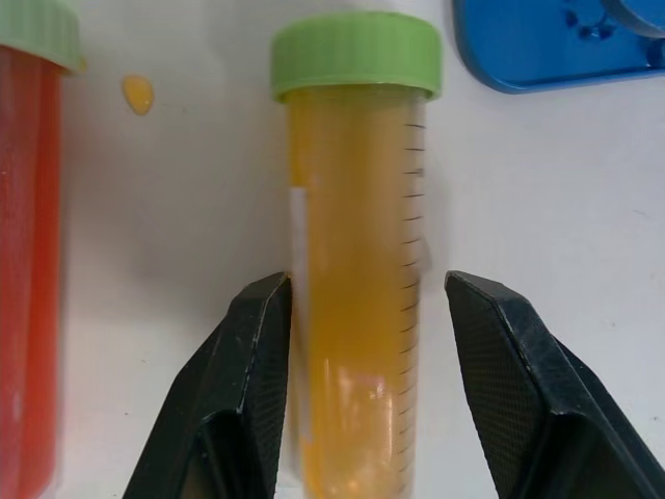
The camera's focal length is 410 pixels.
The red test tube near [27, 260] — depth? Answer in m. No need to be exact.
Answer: 0.09 m
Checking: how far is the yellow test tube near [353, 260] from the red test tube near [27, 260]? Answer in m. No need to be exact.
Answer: 0.07 m
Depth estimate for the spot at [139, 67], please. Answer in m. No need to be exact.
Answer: 0.10 m
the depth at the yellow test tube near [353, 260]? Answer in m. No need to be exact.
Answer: 0.09 m
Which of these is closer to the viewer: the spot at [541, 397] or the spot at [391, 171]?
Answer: The spot at [541, 397]
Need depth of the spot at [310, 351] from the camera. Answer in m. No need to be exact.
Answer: 0.10 m
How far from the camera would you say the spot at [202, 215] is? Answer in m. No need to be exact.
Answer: 0.10 m
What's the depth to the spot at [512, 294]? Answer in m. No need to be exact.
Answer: 0.08 m
